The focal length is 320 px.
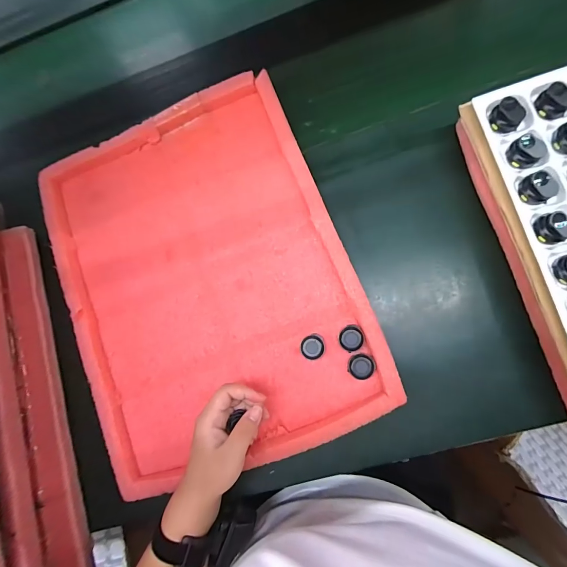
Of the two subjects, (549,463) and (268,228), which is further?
(549,463)

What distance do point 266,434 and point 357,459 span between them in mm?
121

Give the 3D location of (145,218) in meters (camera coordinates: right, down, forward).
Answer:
(-0.191, -0.090, 0.446)

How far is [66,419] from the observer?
0.444 m

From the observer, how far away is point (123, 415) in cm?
41.3

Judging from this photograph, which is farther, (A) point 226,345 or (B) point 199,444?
(A) point 226,345

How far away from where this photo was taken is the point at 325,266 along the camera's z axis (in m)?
0.400

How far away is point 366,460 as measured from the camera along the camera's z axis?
1.321 feet

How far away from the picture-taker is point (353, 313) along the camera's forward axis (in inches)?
15.25

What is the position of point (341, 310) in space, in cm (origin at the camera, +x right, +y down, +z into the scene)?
(7.1, 3.2, 39.1)

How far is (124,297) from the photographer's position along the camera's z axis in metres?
0.441

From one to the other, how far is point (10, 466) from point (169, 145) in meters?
0.430

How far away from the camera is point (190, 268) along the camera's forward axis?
43.2cm

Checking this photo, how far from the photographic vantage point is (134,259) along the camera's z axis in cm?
44.2

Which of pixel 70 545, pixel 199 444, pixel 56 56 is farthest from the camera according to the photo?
pixel 56 56

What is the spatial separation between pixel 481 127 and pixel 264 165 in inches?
9.95

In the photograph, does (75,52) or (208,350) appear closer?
(208,350)

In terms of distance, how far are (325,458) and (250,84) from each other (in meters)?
0.502

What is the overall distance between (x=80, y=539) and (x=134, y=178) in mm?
478

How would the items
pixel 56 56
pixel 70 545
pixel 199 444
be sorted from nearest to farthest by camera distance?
pixel 199 444 → pixel 70 545 → pixel 56 56

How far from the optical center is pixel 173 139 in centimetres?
45.6

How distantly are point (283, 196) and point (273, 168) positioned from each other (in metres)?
0.041

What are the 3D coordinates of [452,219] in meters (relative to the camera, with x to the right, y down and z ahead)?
(0.213, -0.081, 0.405)
